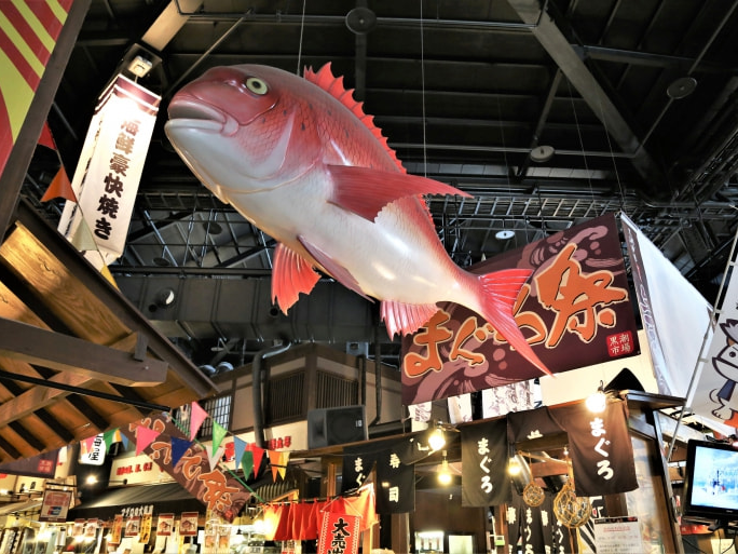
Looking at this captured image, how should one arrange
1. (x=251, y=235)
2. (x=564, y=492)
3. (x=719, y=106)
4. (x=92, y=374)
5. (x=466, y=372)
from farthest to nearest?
1. (x=251, y=235)
2. (x=719, y=106)
3. (x=564, y=492)
4. (x=466, y=372)
5. (x=92, y=374)

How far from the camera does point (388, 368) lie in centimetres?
1813

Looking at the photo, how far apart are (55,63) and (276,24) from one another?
20.5 ft

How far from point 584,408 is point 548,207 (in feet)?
17.1

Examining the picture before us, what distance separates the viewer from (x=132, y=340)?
393 centimetres

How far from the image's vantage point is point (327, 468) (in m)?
10.9

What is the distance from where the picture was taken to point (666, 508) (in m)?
6.46

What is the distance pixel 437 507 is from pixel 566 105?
12.6 m

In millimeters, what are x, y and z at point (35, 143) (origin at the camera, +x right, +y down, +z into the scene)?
(-1422, -570, 2229)

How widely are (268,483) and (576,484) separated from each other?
36.1 feet

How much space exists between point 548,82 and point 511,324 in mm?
7098

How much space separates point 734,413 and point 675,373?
60 centimetres

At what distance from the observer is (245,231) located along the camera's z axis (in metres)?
15.0

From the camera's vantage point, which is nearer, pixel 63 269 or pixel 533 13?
pixel 63 269

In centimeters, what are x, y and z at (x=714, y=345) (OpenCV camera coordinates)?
(333, 65, 492)

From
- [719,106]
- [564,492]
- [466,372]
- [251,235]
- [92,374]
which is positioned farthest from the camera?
[251,235]

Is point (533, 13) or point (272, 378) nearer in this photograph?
point (533, 13)

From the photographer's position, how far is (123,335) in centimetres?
404

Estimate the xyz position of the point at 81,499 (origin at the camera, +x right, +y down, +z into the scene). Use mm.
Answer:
(-11211, 8671, 20380)

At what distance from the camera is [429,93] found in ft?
30.0

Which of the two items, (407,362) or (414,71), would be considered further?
(414,71)

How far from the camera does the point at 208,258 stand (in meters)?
15.8

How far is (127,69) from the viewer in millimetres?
8096
